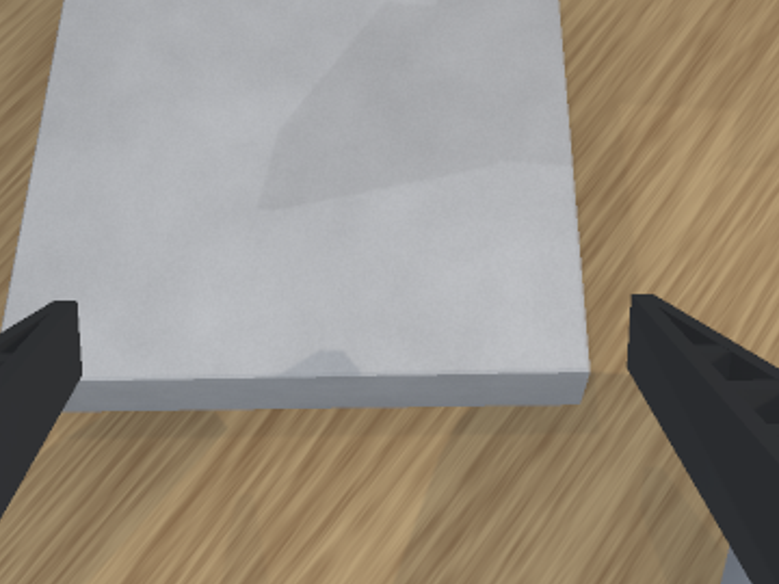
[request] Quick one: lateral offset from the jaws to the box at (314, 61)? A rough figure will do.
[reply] left by 1 centimetre
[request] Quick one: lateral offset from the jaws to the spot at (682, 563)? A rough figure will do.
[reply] right by 8 centimetres
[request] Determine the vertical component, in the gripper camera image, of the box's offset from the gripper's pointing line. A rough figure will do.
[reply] up by 4 centimetres
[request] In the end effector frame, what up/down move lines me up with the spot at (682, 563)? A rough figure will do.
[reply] down by 8 centimetres
